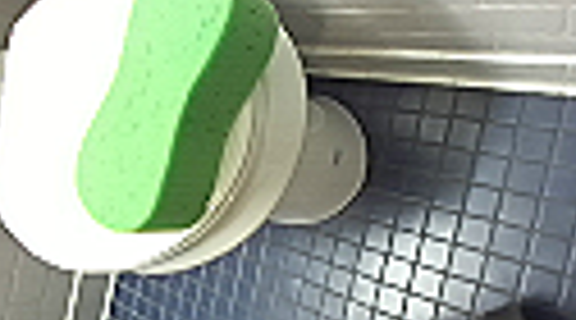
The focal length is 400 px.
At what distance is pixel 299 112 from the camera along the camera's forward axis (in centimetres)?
39.6

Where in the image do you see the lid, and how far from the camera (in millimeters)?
(48,134), 513 millimeters

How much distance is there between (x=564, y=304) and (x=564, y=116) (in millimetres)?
281

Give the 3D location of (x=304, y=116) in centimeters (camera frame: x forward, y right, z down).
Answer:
(39.9, 1.6, -4.3)

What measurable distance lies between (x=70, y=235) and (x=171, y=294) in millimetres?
594

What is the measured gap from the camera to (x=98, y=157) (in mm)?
352

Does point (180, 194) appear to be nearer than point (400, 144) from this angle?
Yes

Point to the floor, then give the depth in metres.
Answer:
(491,194), 0.647 metres

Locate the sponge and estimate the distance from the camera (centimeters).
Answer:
(176, 89), 31.1 centimeters

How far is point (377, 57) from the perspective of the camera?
670 millimetres

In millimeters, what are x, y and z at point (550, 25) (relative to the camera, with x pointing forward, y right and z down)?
(445, 291, -149)

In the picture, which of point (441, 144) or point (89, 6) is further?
point (441, 144)

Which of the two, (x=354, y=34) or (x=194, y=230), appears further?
(x=354, y=34)

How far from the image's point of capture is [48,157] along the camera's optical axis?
50.4 centimetres

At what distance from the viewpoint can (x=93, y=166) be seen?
0.353 metres

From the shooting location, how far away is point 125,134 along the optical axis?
33.6cm

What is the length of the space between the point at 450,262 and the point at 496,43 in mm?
354

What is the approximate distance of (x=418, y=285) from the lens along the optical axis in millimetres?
683

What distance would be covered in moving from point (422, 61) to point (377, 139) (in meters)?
0.174

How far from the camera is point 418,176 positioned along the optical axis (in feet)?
2.324
